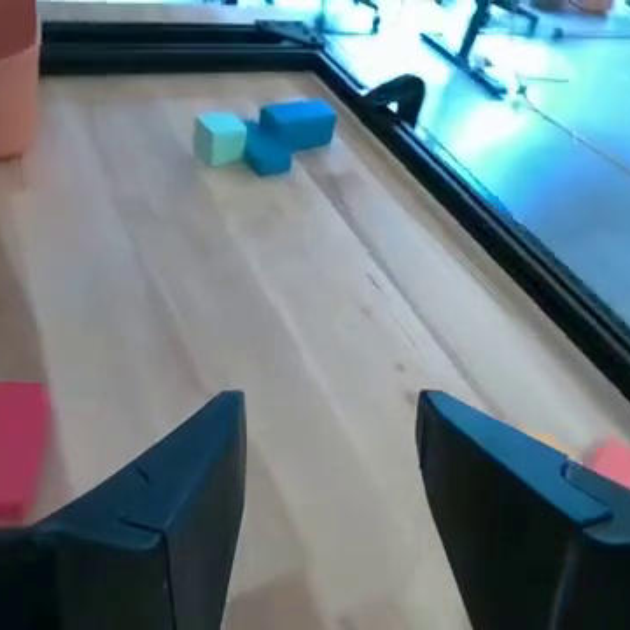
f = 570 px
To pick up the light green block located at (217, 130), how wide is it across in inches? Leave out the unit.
1.6
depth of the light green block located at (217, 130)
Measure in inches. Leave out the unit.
17.1
